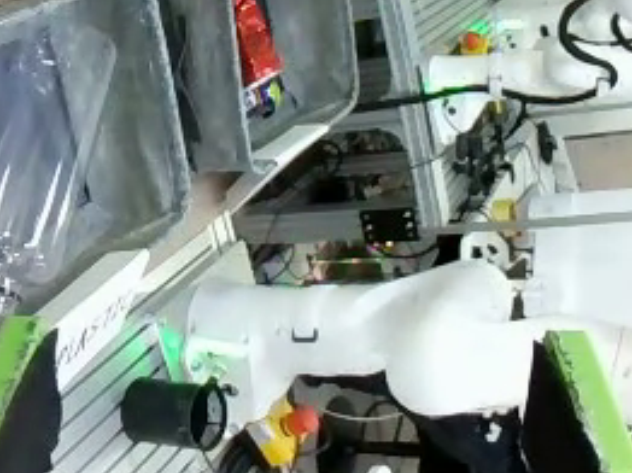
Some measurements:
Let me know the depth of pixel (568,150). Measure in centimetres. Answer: About 322.8 centimetres.
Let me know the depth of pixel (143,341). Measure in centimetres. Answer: About 105.9 centimetres.
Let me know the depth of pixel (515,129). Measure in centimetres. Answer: About 263.2 centimetres.
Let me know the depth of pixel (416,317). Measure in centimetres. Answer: About 99.4 centimetres.
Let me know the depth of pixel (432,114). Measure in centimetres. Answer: About 206.2 centimetres.
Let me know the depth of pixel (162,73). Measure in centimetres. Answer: About 70.7 centimetres.
